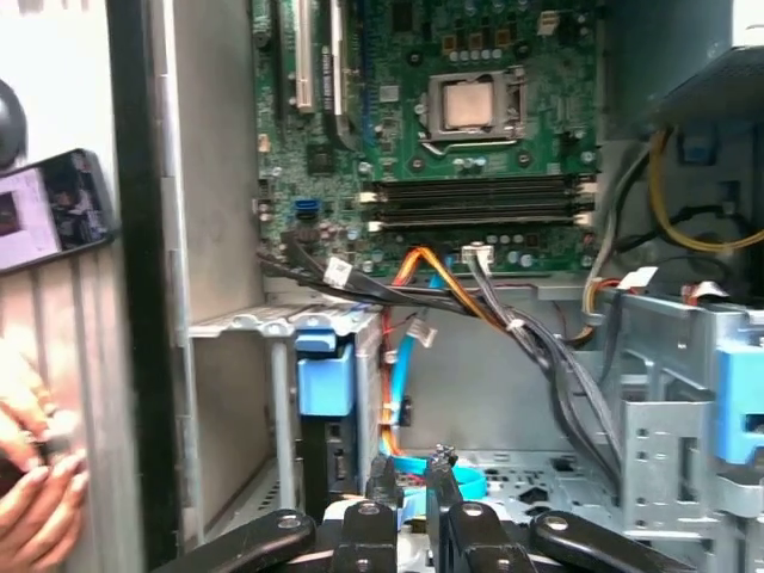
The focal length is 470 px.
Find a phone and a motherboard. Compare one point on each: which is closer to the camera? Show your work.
Phone: pixel (56, 215), depth ≈ 38.3 cm
Motherboard: pixel (423, 122), depth ≈ 33.7 cm
Compare the depths: 33.7 < 38.3
Closer: motherboard
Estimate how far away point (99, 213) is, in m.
0.377
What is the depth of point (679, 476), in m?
0.198
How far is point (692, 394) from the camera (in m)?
0.209
